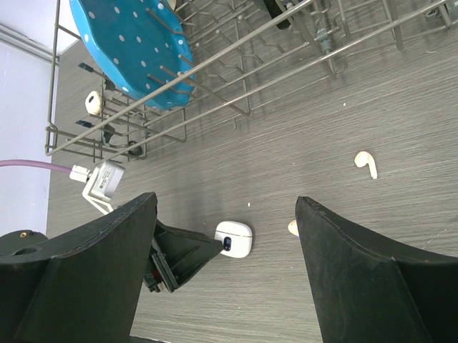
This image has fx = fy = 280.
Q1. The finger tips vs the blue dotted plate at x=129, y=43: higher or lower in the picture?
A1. lower

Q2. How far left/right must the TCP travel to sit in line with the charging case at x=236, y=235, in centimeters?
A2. 1.0 centimeters right

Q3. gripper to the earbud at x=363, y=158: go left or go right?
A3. right

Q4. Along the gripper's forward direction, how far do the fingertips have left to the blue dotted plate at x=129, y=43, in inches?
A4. 9.3 inches

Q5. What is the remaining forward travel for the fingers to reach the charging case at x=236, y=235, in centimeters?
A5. 8.4 centimeters

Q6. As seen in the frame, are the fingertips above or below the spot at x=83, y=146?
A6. below

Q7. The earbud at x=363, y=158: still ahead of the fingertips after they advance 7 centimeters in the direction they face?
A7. yes

